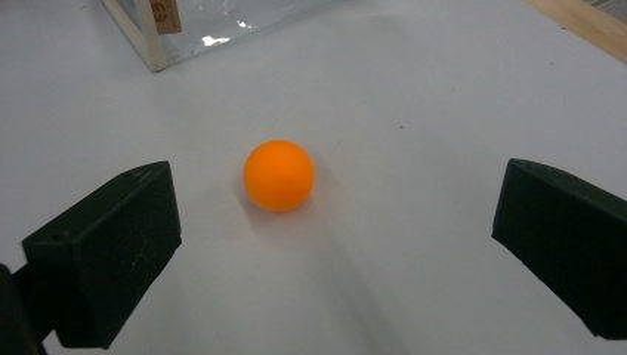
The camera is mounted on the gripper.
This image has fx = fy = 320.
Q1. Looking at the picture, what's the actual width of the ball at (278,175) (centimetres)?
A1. Around 3.9 centimetres across.

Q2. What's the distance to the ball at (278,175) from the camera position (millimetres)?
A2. 170 millimetres or so.

